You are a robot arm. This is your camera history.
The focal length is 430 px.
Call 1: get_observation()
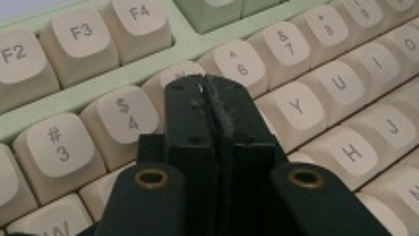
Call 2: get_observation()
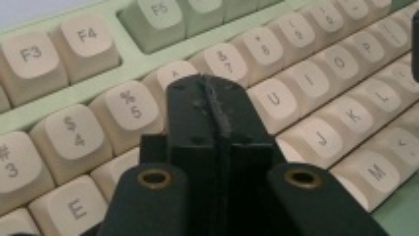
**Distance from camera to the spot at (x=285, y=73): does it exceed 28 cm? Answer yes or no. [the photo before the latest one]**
no

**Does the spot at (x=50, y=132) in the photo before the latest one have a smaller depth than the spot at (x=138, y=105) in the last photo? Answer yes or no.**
yes

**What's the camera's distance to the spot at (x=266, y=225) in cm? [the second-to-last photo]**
~7.3 cm

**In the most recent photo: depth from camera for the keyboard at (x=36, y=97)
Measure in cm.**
~11.9 cm

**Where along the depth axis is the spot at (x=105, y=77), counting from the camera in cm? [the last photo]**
~13.1 cm

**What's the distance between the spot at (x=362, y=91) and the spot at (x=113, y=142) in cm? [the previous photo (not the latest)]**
~8.0 cm

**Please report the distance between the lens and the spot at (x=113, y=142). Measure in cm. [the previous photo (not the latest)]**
~10.3 cm

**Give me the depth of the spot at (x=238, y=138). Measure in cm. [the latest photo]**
~7.7 cm

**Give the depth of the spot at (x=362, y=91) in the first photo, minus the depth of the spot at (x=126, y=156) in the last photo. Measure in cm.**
2.1 cm

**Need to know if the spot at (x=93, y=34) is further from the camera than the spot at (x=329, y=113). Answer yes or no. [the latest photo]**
no

